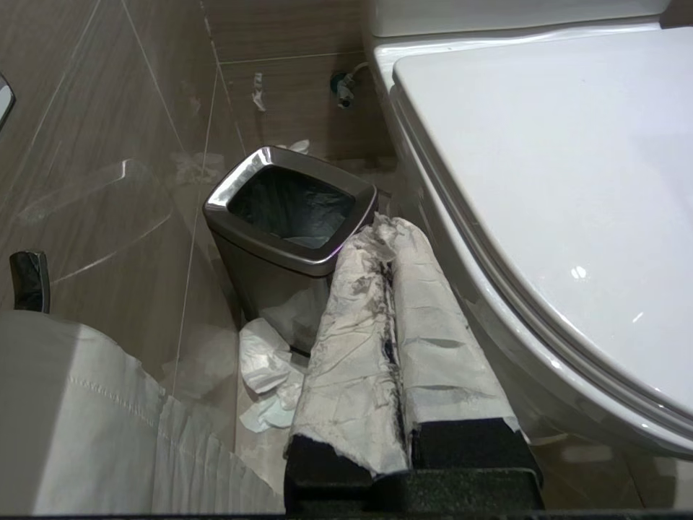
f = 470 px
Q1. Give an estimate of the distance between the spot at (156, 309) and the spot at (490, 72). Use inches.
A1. Roughly 18.0 inches in a straight line.

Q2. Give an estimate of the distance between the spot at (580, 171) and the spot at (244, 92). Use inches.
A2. Roughly 29.7 inches in a straight line.

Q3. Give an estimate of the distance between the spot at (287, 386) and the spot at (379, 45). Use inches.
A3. Roughly 21.2 inches in a straight line.

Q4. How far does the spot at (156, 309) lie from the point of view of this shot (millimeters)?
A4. The camera is 475 millimeters from the spot at (156, 309).

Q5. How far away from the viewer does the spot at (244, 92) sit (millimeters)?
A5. 1005 millimeters from the camera.

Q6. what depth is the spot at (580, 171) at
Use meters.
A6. The spot at (580, 171) sits about 0.458 meters away.

